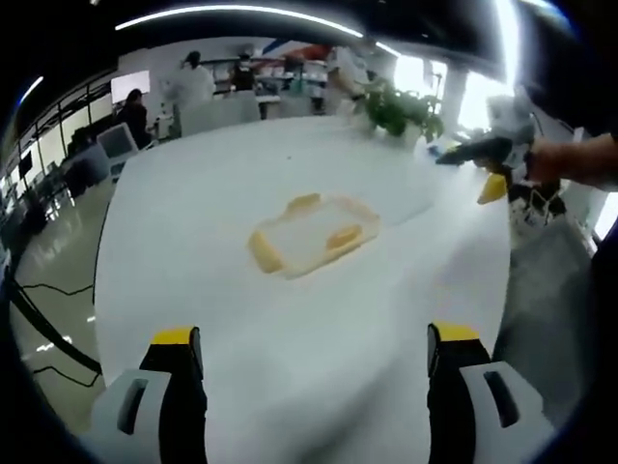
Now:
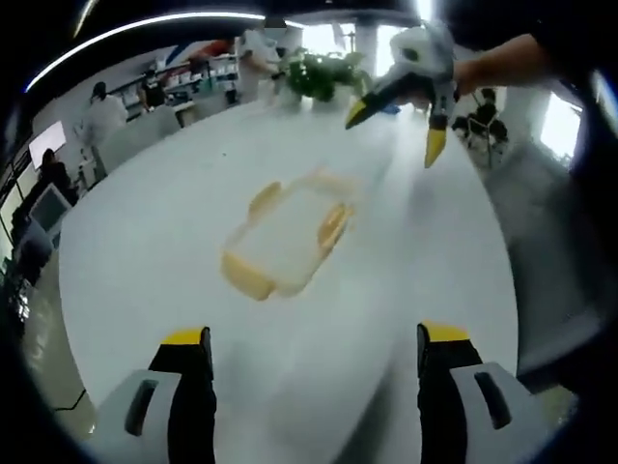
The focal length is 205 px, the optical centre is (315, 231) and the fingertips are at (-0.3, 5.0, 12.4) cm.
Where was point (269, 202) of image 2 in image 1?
[306, 206]
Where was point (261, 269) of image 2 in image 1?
[279, 252]
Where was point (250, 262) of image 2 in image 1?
[272, 244]
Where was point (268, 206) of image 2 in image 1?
[304, 209]
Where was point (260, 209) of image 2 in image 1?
[296, 209]
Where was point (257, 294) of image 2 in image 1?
[265, 268]
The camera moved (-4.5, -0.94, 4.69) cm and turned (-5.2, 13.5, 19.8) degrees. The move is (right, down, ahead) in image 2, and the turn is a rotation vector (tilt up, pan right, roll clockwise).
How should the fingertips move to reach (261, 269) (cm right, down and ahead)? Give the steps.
Match in image 1: (279, 252)
Lens distortion: small
Corrected for the turn = (279, 252) rotated by (5.2, -13.5, -19.8) degrees = (234, 255)
Disparity in x = 234 - 261 = -27 px
Pixels from centre = 234 - 315 = -81 px
Depth = (focal length × move right - pixels from centre × move ahead) / disparity = (205 × (-4.5) - (-81) × 4.69) / (-27) = (-922.5 - (-379.89)) / (-27) = -542.61 / (-27) = 20.1 cm
Right of the camera = (x - centre x) × depth / focal length = (261 - 315) × 20.1 / 205 = -5.3 cm
Down from the camera = (y - centre y) × depth / focal length = (269 - 231) × 20.1 / 205 = 3.7 cm
From the fingertips = (right, down, depth) - fingertips = (-5.3, 3.7, 20.1) - (-0.3, 5.0, 12.4) = (-5.0, -1.3, 7.7) cm
Is that point where the fingertips would close? no
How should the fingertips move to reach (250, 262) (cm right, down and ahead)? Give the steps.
Match in image 1: (272, 244)
Lens distortion: too large to triangulate
Depth by eye ≈ 21.0 cm
Right of the camera ≈ -6.9 cm
Down from the camera ≈ 3.3 cm
From the fingertips = (right, down, depth) - fingertips = (-6.9, 3.3, 21.0) - (-0.3, 5.0, 12.4) = (-6.6, -1.7, 8.6) cm
Is that point where the fingertips would close? no
